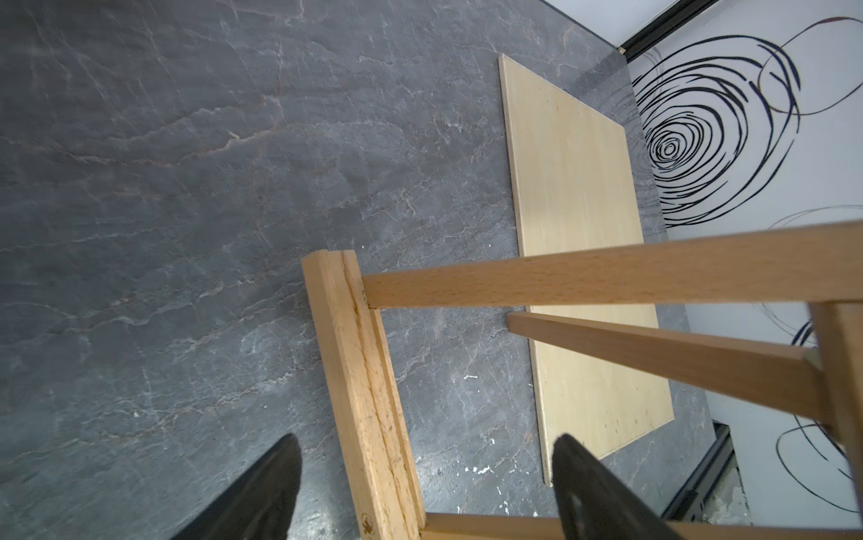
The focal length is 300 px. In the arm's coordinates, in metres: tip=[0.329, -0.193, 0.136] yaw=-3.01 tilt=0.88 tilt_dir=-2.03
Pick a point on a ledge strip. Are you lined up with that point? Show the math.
Ledge strip: at (363, 373)
Where the gripper would land if lowered vertically: (351, 408)
Gap right in the image ≈ 0.006 m
Gap up in the image ≈ 0.015 m
Image right, in the arm's axes = (cos(yaw), sin(yaw)) = (cos(-3.01), sin(-3.01)) = (-0.991, -0.131)
Image up, in the arm's axes = (-sin(yaw), cos(yaw)) = (0.131, -0.991)
Move = gap right × image right + gap up × image up = 0.006 × (-0.991, -0.131) + 0.015 × (0.131, -0.991) = (-0.004, -0.016) m
Target = tip + move = (0.329, -0.193) + (-0.004, -0.016) = (0.325, -0.209) m
Length of the move = √((-0.004)² + (-0.016)²) = 0.016 m
Lined up (within 0.02 m)? 0.016 < 0.02, so yes
